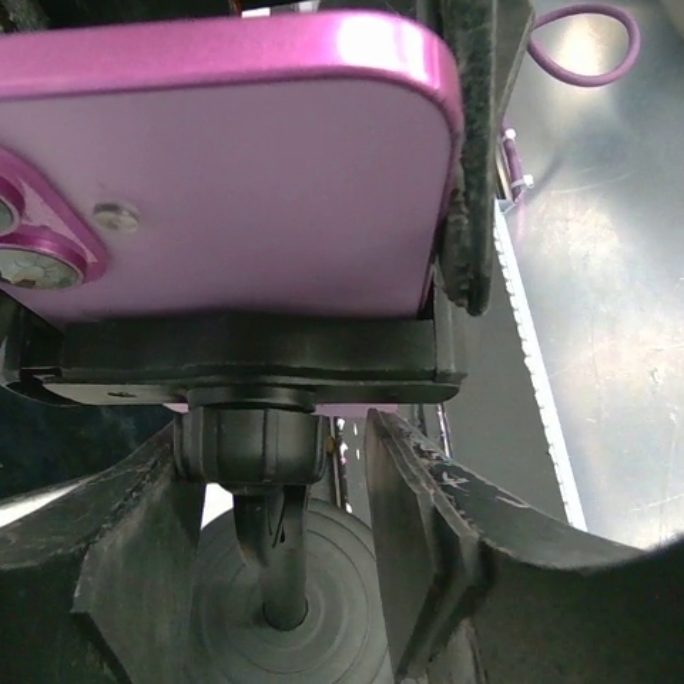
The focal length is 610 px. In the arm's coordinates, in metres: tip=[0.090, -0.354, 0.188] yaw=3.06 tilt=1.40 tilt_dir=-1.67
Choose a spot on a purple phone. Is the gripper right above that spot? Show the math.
Purple phone: pixel (180, 167)
Going straight down, the gripper lands at: (289, 425)
Gap right in the image ~ -0.020 m
Gap up in the image ~ -0.010 m, after correcting for the viewing angle (in raw pixels, the point is above the landing spot)
Image right, in the arm's axes = (cos(yaw), sin(yaw)) = (cos(3.06), sin(3.06)) = (-0.997, 0.082)
Image up, in the arm's axes = (-sin(yaw), cos(yaw)) = (-0.082, -0.997)
Move = gap right * image right + gap up * image up = -0.020 * (-0.997, 0.082) + (-0.010) * (-0.082, -0.997) = (0.021, 0.008) m
New position = tip + move = (0.090, -0.354) + (0.021, 0.008) = (0.111, -0.346) m
Length of the move = sqrt(0.021**2 + 0.008**2) = 0.022 m
Lined up (within 0.02 m)? 0.022 >= 0.02, so no
